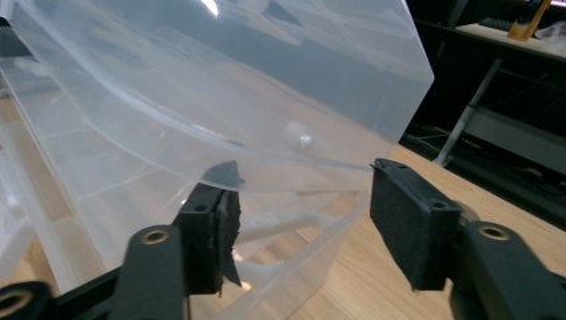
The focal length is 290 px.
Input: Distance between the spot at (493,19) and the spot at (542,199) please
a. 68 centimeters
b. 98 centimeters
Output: b. 98 centimeters
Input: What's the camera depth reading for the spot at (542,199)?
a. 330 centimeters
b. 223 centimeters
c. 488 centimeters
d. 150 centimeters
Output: d. 150 centimeters
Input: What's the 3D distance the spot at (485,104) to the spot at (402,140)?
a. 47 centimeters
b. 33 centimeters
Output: a. 47 centimeters
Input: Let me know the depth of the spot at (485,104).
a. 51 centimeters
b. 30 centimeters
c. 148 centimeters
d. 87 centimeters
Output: c. 148 centimeters
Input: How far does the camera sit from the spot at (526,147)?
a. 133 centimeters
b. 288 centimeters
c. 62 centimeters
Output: a. 133 centimeters
